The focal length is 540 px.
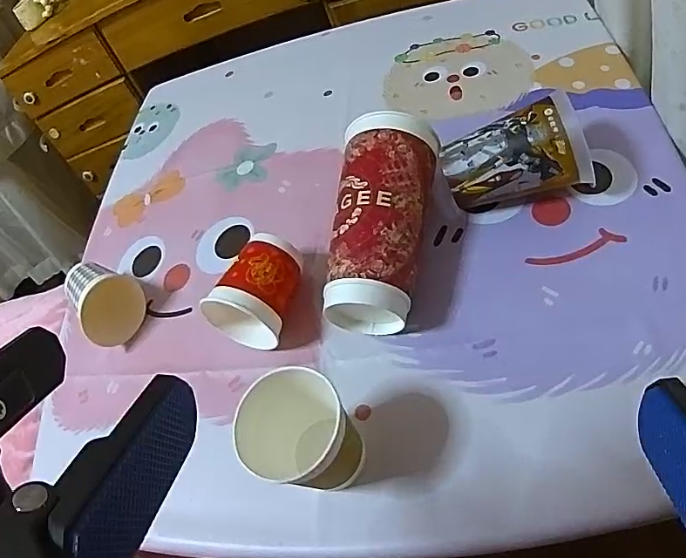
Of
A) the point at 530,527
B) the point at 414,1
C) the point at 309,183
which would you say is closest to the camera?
the point at 530,527

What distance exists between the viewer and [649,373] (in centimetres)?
34.3

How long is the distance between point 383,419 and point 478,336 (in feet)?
0.32

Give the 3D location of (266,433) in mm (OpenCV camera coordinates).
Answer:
(-55, 108, 363)

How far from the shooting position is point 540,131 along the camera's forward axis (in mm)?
400

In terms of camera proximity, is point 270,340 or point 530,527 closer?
point 530,527

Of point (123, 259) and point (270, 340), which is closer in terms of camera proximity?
point (270, 340)

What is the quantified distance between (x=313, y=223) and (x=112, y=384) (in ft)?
0.88

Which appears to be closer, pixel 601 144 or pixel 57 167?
pixel 601 144

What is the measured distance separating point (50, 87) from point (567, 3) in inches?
47.25

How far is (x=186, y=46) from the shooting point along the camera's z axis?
1115mm

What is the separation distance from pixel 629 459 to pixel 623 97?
1.241ft

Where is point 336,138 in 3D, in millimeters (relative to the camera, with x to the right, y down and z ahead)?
(-10, -159, 596)

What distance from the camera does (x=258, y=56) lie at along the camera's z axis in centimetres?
76.5

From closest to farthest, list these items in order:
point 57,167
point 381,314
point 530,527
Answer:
point 530,527, point 381,314, point 57,167

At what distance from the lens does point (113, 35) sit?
1069 millimetres

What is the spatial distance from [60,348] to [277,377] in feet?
0.68

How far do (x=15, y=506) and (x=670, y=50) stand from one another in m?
0.52

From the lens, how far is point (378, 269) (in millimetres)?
396

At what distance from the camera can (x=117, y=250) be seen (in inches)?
24.49

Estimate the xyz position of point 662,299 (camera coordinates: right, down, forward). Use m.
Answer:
(0.248, 0.020, 0.367)

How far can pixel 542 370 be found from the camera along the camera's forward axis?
1.236 ft

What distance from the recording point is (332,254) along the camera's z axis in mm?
421
